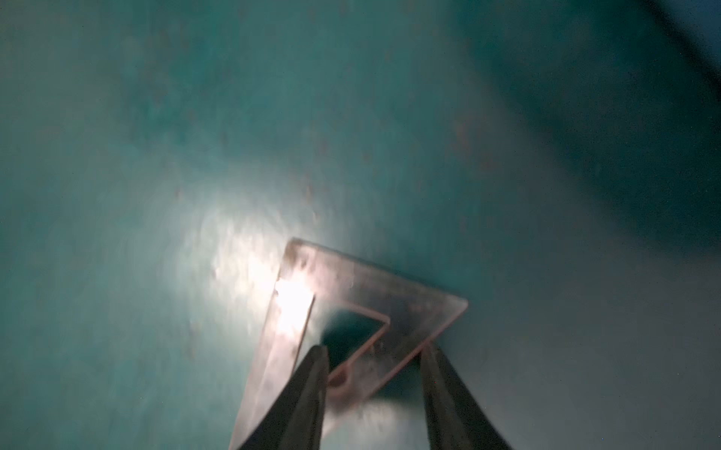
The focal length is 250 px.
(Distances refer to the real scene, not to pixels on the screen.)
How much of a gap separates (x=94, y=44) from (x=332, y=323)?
142mm

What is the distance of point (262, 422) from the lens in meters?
0.063

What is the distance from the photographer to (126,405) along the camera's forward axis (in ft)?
0.353

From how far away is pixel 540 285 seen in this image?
4.03 inches

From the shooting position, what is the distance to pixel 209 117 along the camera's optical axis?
0.334 feet

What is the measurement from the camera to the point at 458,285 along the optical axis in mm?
103

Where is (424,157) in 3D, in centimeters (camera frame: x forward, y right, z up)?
(10.1, 2.4, 2.3)

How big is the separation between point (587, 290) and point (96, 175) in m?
0.205

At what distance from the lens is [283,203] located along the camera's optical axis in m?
0.103

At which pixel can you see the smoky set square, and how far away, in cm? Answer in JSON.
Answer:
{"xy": [370, 288], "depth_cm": 10.1}

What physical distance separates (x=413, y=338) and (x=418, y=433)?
3.9 cm

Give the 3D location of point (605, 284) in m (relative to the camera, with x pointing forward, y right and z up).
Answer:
(0.102, 0.096, -0.024)

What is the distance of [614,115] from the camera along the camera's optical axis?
0.320ft

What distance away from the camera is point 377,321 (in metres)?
0.101

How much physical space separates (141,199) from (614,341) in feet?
0.659
